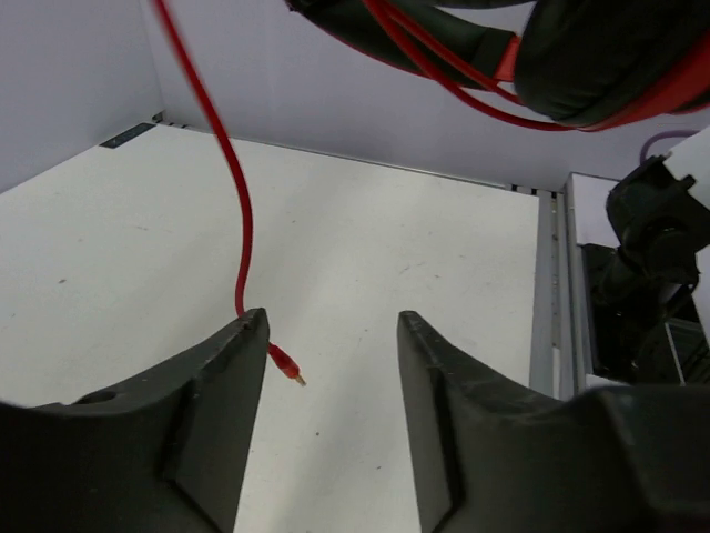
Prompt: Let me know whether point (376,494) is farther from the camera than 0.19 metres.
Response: yes

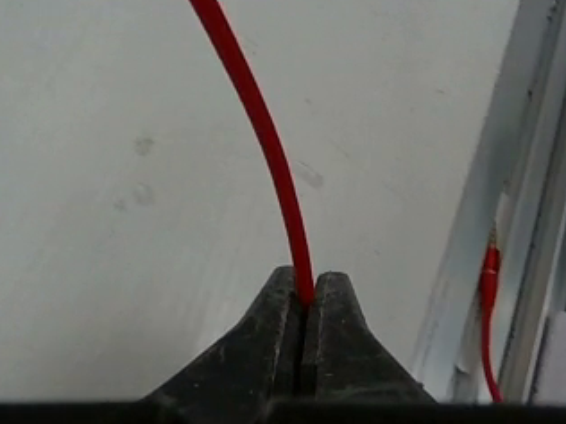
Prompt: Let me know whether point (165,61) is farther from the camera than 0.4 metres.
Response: no

